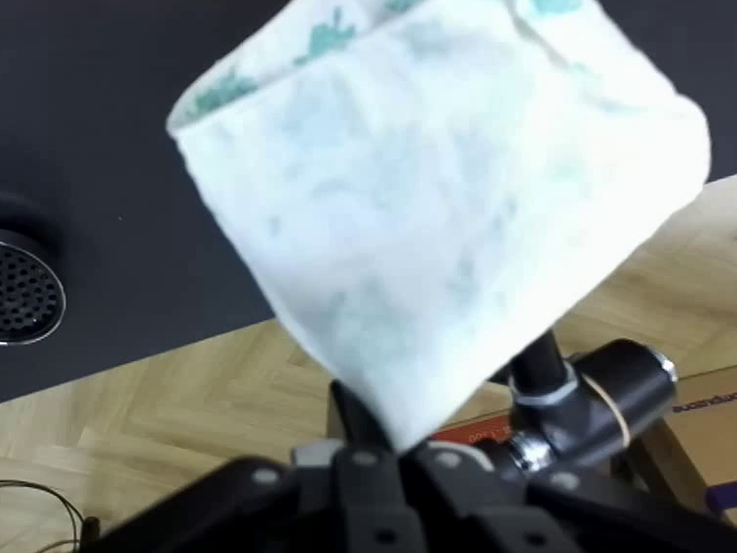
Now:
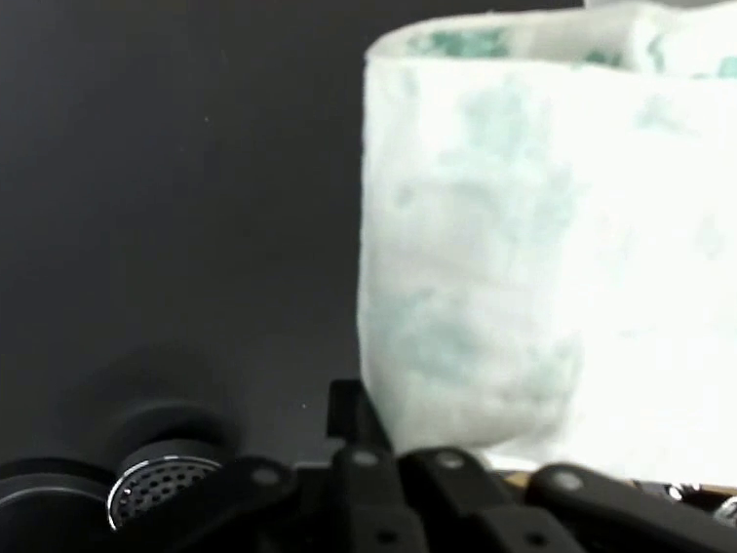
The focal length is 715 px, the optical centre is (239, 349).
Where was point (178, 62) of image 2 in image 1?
out of view
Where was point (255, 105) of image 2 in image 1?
out of view
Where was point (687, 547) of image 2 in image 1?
on the gripper
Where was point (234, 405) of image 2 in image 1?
[57, 208]
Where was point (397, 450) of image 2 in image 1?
on the gripper
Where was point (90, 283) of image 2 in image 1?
out of view
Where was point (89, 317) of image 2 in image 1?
out of view
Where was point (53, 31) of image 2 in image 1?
out of view
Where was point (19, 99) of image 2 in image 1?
out of view
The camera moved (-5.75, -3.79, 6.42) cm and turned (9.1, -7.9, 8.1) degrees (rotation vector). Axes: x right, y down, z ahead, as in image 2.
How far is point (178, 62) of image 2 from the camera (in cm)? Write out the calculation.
In image 1: out of view, so can't triangulate
Depth ≈ 32.4 cm
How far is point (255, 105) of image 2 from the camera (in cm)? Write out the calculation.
In image 1: out of view, so can't triangulate
Depth ≈ 33.6 cm
